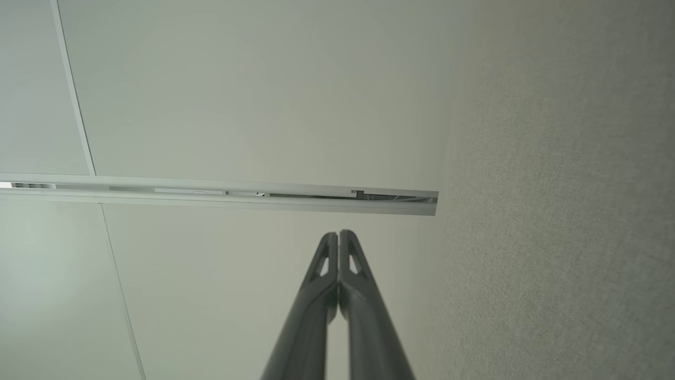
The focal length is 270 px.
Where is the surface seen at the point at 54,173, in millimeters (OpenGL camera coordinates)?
(-810, 50, -758)

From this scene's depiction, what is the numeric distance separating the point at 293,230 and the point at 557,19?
69.0cm

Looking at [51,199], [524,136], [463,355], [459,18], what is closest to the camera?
[524,136]

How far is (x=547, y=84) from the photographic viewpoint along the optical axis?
0.20 meters

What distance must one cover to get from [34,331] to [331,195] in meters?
1.15

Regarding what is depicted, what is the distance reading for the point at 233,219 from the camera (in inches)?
30.71

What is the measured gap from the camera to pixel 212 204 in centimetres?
77.3

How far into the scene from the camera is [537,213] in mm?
195

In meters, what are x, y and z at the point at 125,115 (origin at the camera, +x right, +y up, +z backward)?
(-0.563, 0.197, -0.731)

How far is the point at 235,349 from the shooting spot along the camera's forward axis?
0.85 metres

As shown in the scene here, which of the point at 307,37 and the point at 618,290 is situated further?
the point at 307,37

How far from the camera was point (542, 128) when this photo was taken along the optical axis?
0.661 feet

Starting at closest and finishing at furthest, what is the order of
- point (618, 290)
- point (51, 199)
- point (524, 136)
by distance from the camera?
point (618, 290)
point (524, 136)
point (51, 199)

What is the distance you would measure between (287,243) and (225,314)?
0.32 m

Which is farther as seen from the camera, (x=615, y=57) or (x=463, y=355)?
(x=463, y=355)

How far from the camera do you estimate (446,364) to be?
0.979 feet

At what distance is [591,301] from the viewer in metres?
0.14

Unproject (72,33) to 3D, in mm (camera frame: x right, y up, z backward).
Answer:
(-673, 399, -694)

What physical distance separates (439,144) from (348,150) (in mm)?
238

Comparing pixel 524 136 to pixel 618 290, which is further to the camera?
pixel 524 136

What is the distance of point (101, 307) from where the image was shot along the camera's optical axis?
2.713 ft

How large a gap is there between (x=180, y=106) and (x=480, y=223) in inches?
29.86

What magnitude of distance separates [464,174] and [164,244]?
0.83 m
